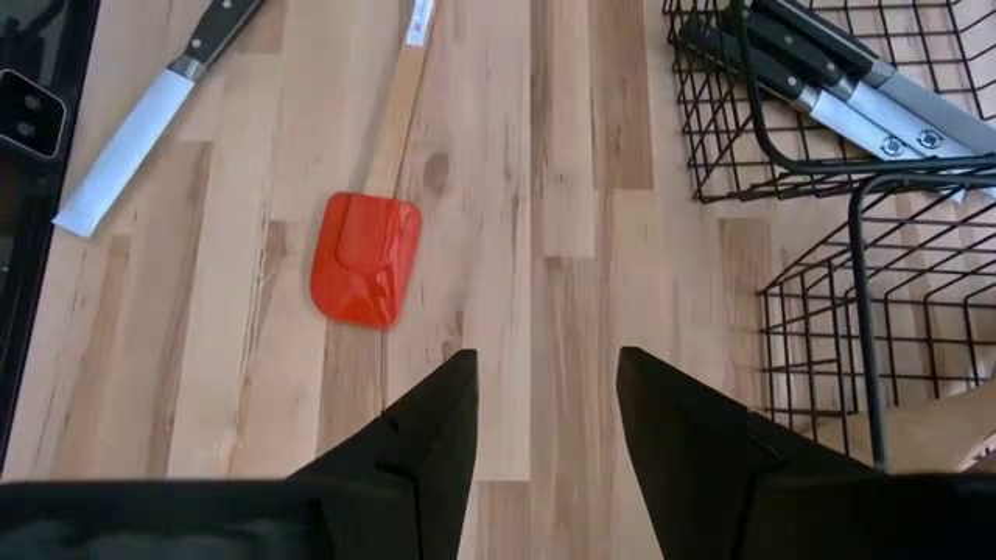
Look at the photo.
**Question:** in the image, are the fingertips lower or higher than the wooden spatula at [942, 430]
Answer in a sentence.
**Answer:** The fingertips are higher in the image.

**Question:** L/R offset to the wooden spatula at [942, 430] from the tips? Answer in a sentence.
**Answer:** The left/right gap between the gripper fingers and the wooden spatula at [942, 430] measures 0.237 m to the right.

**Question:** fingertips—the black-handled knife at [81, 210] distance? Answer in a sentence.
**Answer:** The distance from the fingertips to the black-handled knife at [81, 210] is 0.359 m.

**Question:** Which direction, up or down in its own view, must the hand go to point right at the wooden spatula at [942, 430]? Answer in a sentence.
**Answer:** Aiming the end effector at the wooden spatula at [942, 430] requires, in the camera image, a move down.

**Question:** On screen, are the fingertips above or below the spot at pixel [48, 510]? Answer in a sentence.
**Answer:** The fingertips appear above the spot at pixel [48, 510] in the picture.

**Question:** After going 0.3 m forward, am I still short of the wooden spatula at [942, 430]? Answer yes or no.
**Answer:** No

